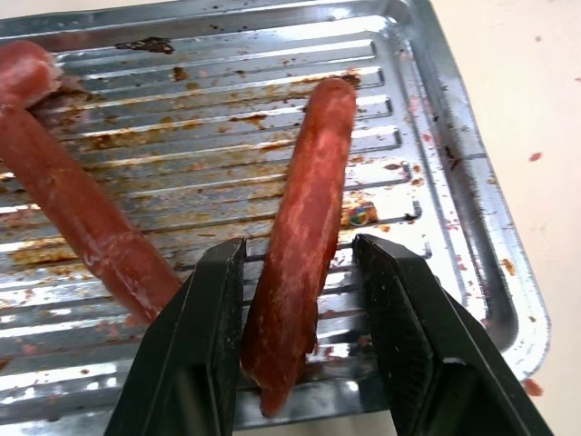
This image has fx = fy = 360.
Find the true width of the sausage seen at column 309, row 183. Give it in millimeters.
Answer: 17 mm
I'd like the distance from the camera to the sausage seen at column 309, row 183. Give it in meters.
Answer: About 0.093 m from the camera.
